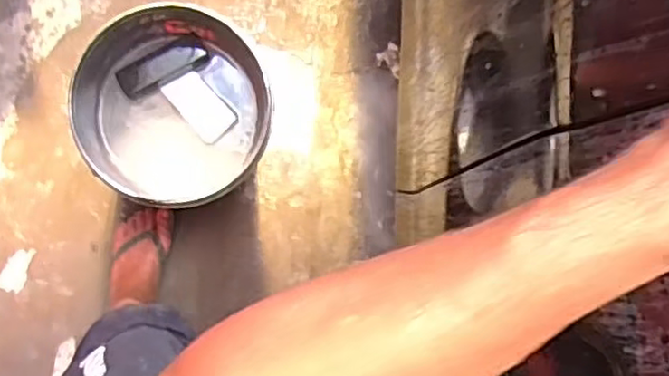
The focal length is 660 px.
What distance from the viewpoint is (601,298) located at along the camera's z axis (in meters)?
0.254

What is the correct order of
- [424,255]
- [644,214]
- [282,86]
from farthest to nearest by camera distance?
[282,86] → [424,255] → [644,214]

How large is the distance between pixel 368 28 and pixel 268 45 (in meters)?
0.197

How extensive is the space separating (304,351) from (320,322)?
0.042ft

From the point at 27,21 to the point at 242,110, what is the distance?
48.7cm

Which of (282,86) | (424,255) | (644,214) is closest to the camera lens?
(644,214)

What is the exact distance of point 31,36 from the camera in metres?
1.189

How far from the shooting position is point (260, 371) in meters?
0.249

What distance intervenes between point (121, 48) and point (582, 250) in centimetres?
91.0

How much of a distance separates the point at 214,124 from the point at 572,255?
2.862 feet

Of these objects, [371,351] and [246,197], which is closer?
[371,351]

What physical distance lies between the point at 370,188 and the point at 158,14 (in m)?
0.529

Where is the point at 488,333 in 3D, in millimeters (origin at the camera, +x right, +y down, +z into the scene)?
(54, 52, 252)

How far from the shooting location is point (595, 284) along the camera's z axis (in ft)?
0.812

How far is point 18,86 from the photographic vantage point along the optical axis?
1.188 m

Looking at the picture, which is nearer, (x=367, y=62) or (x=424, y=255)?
(x=424, y=255)

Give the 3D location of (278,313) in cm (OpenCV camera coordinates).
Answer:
(-2.3, 4.9, 26.5)

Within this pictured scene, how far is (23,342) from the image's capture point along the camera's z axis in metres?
1.182

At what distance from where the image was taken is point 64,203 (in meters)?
1.196

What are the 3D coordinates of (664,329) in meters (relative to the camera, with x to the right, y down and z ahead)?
(0.166, 0.071, 0.371)

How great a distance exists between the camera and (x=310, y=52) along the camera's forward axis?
4.157 feet

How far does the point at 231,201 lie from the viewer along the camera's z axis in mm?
1261
